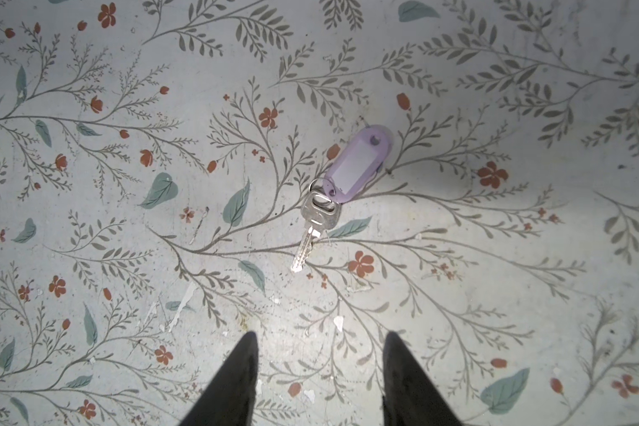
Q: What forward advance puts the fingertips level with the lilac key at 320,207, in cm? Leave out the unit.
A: 9.3
